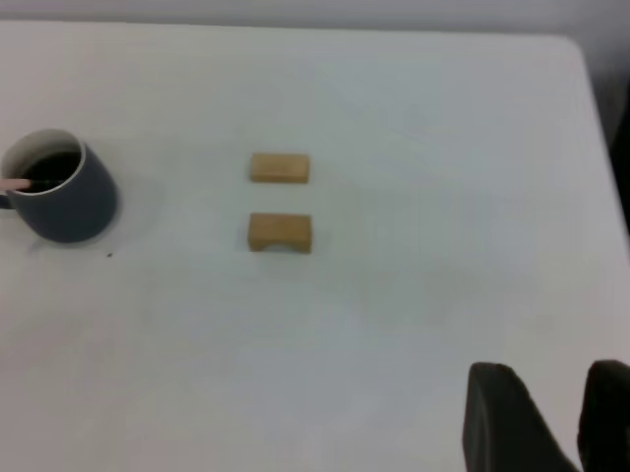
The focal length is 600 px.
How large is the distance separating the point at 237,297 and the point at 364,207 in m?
0.160

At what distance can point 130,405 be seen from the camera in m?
0.520

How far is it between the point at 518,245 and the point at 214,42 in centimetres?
42.9

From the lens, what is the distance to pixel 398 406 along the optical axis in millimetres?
513

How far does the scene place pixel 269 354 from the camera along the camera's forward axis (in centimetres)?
54.0

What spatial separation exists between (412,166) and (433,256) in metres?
0.109

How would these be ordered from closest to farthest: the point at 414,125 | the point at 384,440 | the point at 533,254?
the point at 384,440 < the point at 533,254 < the point at 414,125

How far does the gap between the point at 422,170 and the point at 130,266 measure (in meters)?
0.316

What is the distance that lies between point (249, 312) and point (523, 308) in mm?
253

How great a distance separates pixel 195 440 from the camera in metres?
0.504

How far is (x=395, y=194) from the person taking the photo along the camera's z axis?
2.042 feet

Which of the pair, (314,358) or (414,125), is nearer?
(314,358)

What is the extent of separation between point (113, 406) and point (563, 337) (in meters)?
0.401

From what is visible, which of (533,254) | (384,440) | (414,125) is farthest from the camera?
(414,125)

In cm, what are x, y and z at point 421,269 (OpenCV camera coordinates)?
(10.8, 2.8, 57.8)

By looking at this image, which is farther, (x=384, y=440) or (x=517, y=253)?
(x=517, y=253)

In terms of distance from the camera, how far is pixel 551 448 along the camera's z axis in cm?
8.7

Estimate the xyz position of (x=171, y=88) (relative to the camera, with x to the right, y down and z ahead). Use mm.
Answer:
(-160, -179, 700)

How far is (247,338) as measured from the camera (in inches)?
21.56

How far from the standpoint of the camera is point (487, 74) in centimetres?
70.2

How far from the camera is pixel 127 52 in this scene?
728 mm

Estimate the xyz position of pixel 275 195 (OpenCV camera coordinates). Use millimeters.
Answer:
(-36, -48, 625)
